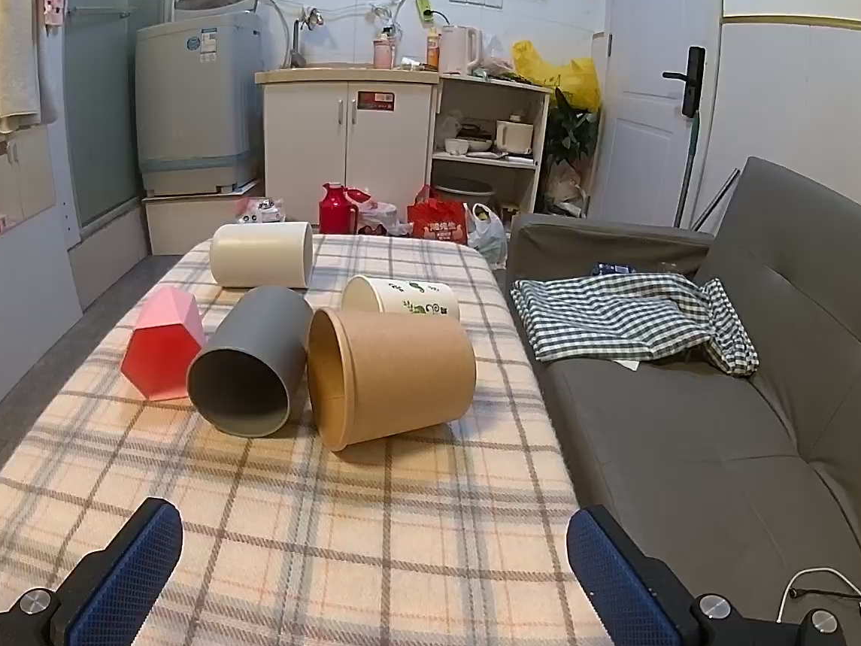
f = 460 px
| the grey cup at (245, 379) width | 6.4 cm |
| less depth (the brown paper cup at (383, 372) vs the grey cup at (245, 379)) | The brown paper cup |
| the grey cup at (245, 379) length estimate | 11.1 cm |
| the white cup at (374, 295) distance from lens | 33.8 cm |
